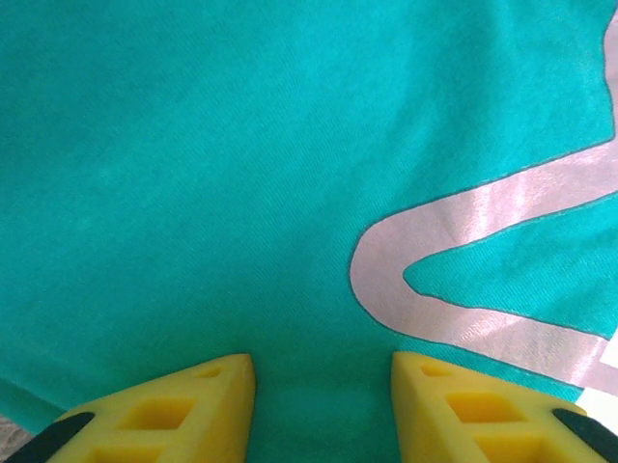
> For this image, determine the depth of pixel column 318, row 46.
I'd estimate 82 mm.
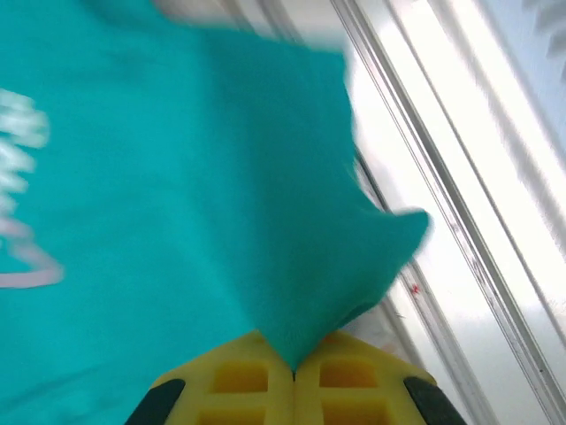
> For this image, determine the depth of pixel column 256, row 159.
I'd estimate 162 mm.
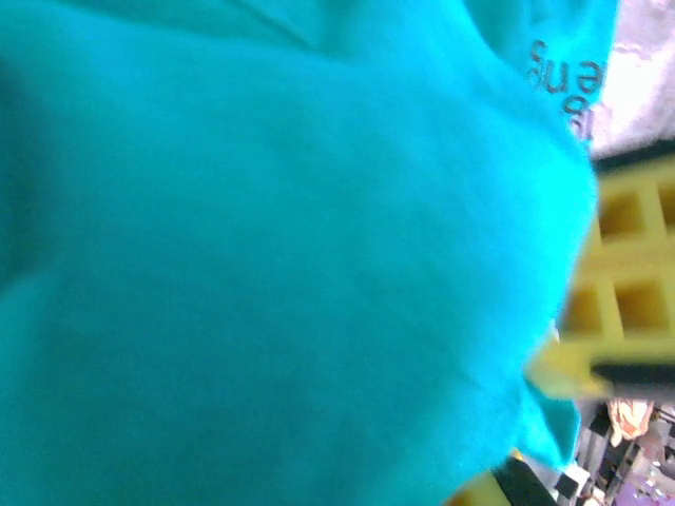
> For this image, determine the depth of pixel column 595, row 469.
I'd estimate 738 mm.
